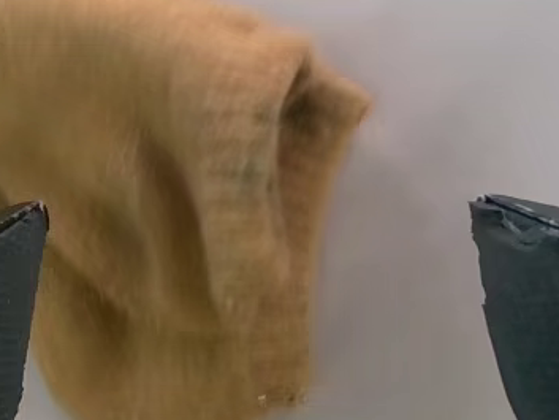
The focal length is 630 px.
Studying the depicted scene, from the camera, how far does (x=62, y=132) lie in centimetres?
11.9

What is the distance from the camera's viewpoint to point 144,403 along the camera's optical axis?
0.127 meters

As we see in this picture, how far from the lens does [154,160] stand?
112mm

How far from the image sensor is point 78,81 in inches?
4.56

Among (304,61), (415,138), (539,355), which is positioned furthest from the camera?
(415,138)

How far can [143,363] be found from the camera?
0.412ft

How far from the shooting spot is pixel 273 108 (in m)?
0.101

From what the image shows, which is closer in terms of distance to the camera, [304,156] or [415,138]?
[304,156]

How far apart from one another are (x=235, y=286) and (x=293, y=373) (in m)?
0.026

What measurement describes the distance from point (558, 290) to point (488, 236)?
0.065 ft

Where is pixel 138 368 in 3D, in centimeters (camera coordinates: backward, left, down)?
(-12.6, 2.8, 3.2)

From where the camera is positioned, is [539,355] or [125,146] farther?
[125,146]

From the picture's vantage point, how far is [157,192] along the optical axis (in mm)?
114

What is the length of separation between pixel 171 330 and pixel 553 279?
70 millimetres

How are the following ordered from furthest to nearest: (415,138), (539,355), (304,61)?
(415,138) > (304,61) > (539,355)

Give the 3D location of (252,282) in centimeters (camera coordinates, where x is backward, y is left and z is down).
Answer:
(-10.7, 0.5, 1.2)

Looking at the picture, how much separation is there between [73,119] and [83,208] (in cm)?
1.8

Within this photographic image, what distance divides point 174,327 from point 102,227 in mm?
24

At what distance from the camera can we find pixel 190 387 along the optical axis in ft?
0.409

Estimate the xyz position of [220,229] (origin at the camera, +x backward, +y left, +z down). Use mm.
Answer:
(-103, 10, 3)

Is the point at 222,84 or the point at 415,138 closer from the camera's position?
the point at 222,84

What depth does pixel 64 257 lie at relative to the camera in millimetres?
126
